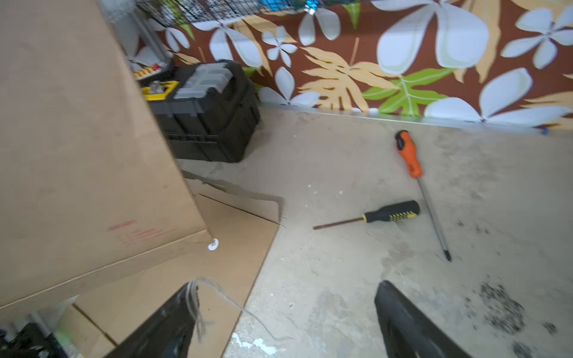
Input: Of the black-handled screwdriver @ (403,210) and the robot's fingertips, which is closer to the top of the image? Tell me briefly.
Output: The black-handled screwdriver @ (403,210) is closer to the top edge than the robot's fingertips.
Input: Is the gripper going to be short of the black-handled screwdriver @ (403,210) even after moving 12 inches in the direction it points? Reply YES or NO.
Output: NO
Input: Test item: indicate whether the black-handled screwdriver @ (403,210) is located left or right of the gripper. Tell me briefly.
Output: For the black-handled screwdriver @ (403,210), it's right.
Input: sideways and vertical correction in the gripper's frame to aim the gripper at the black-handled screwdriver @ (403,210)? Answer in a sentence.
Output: It's 8.1 inches to the right and 4.6 inches down in the gripper's frame.
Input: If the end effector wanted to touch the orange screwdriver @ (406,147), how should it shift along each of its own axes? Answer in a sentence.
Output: The gripper should go 9.9 inches to the right, 1.8 inches down and 13.5 inches forward.
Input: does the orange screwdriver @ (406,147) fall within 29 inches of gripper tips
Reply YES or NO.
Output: YES
